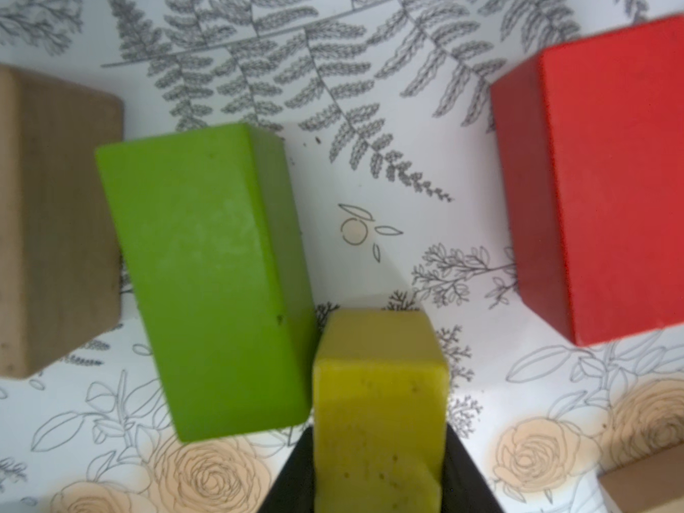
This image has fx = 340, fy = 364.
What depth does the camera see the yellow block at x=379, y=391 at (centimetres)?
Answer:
about 7.2 cm
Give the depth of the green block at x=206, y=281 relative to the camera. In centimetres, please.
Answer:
about 7.2 cm
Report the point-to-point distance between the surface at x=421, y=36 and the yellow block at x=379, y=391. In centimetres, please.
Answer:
about 8.1 cm
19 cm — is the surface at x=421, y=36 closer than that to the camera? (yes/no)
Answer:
yes
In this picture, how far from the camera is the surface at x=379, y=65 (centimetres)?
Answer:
about 8.8 cm
